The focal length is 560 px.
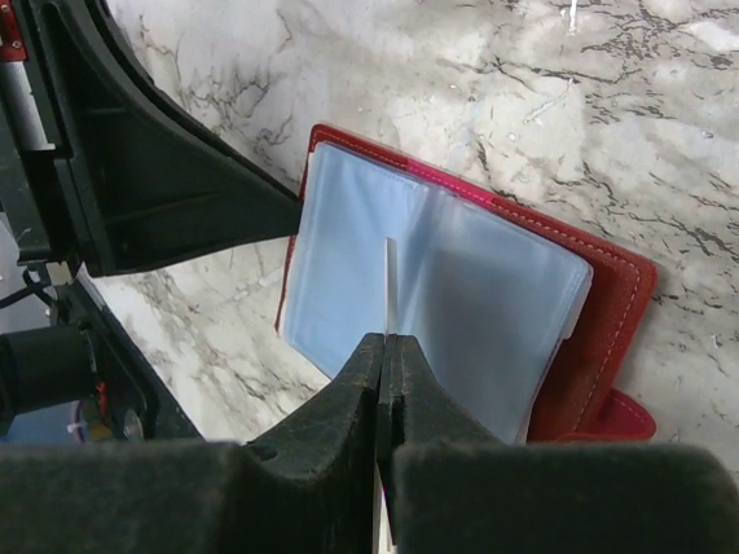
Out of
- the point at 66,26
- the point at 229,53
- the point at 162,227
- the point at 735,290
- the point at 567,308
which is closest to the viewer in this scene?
the point at 735,290

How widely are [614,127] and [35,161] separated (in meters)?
0.189

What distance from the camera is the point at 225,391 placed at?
0.340 m

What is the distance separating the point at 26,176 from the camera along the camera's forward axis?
194 millimetres

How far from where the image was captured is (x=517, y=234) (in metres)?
0.171

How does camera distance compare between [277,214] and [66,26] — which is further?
[277,214]

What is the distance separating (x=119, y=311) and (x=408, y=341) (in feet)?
1.205

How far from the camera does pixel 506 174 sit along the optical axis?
18.4 centimetres

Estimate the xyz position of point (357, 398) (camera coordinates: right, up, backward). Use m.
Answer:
(-0.002, -0.021, -0.097)

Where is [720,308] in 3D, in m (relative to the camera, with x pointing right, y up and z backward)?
(0.093, -0.008, -0.141)

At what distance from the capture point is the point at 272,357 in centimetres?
29.9

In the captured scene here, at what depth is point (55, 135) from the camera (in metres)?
0.195

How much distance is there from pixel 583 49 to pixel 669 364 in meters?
0.095

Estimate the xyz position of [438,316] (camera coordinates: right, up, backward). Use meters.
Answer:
(0.024, -0.014, -0.197)

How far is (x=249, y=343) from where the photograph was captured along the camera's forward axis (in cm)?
31.4

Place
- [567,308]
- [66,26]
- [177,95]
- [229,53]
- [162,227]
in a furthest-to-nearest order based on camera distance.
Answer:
1. [177,95]
2. [229,53]
3. [162,227]
4. [66,26]
5. [567,308]

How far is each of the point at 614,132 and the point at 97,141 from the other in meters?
0.176

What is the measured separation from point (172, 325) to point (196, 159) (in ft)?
0.612

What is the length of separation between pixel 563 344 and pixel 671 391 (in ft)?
0.108

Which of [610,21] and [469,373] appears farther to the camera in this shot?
[469,373]

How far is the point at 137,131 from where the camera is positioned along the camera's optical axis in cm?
21.2

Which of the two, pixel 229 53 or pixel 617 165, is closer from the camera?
pixel 617 165

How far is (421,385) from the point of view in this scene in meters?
0.104
